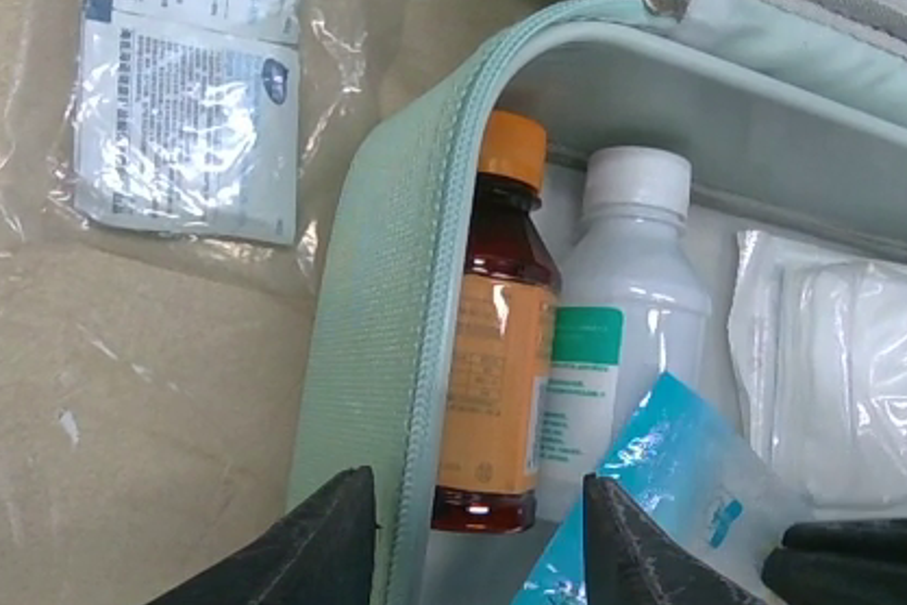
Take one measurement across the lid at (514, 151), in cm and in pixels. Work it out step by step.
Actual size: about 1.5 cm
Edges: (507, 177), (524, 119)
Size in pixels = sqrt((524 - 507)^2 + (177 - 119)^2) = 60 px
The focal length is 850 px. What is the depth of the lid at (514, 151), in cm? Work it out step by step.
Depth = focal length * actual size / size in pixels = 850 * 1.5 / 60 = 21.2 cm
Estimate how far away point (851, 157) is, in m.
0.23
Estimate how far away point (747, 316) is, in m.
0.27
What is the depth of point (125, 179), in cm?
19.4
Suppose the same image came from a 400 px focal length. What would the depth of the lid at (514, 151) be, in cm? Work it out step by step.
Depth = focal length * actual size / size in pixels = 400 * 1.5 / 60 = 10.0 cm
